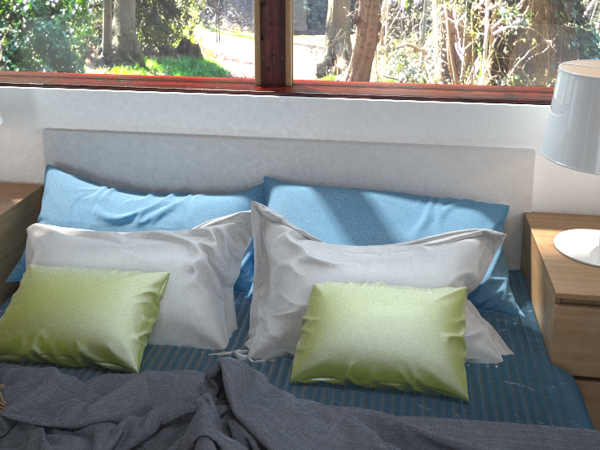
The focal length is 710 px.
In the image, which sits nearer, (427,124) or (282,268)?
(282,268)

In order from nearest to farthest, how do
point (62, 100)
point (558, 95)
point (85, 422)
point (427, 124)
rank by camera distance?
point (85, 422) < point (558, 95) < point (427, 124) < point (62, 100)

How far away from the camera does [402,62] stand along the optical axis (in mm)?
2634

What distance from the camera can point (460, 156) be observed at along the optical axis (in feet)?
8.42

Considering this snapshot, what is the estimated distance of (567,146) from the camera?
2098mm

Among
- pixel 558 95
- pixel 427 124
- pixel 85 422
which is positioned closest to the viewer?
pixel 85 422

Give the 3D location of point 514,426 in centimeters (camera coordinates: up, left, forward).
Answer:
(-45, -49, 174)

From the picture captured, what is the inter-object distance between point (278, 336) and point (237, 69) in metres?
1.11

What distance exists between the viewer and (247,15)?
104 inches

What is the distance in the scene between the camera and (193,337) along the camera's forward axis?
2215 mm

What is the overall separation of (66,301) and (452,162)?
4.50 ft

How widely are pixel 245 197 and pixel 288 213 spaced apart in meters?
0.19

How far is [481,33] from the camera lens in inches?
100

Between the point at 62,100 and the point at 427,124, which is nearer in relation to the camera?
the point at 427,124

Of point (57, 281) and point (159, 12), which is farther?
point (159, 12)

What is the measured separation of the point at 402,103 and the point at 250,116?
57 cm

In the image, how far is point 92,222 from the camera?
2.55 meters

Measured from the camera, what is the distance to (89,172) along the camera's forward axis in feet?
9.25

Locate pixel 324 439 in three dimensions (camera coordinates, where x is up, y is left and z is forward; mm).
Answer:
(-452, -53, 1658)

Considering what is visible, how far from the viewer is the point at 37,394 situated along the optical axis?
5.91 ft

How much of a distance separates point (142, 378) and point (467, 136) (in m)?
1.41

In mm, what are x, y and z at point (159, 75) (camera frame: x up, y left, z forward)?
(595, 568, 2806)

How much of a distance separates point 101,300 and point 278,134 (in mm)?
915
